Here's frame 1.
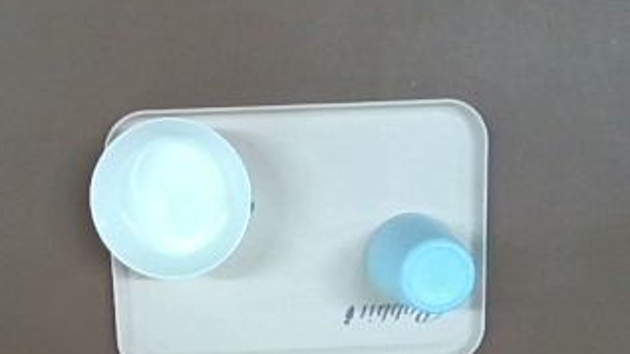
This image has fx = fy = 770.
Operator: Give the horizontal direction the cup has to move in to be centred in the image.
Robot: left
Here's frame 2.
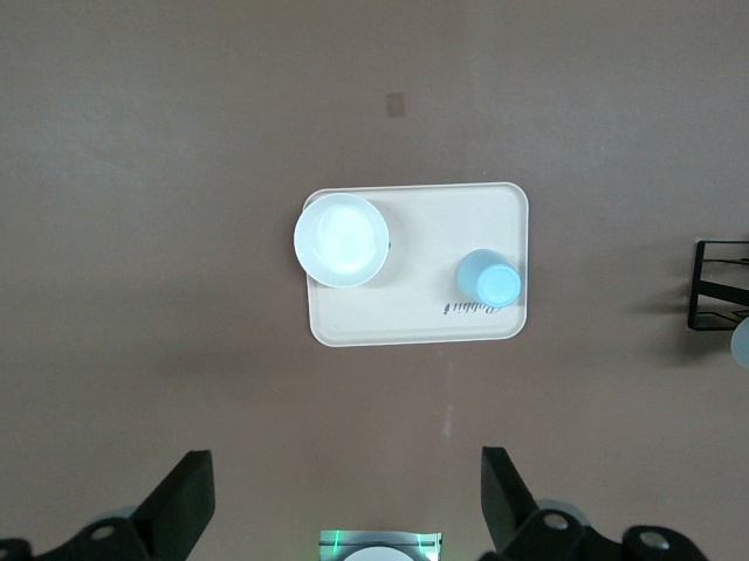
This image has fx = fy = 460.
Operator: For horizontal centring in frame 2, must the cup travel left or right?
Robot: left
